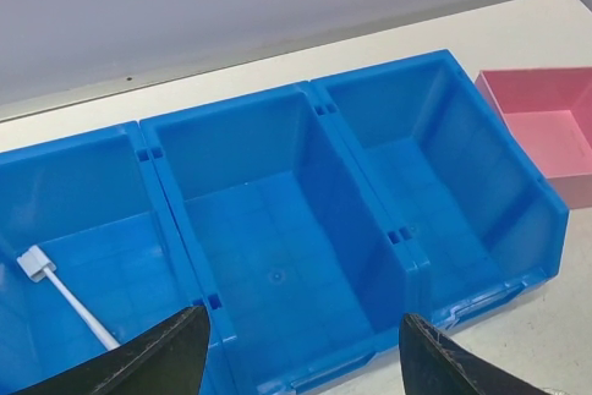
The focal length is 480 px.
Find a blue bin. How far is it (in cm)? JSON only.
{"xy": [302, 263], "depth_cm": 46.8}
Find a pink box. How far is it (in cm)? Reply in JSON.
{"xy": [574, 119], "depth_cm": 60.7}
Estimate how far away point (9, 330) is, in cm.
35.9
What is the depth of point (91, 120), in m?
0.52
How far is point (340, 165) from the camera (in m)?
0.40
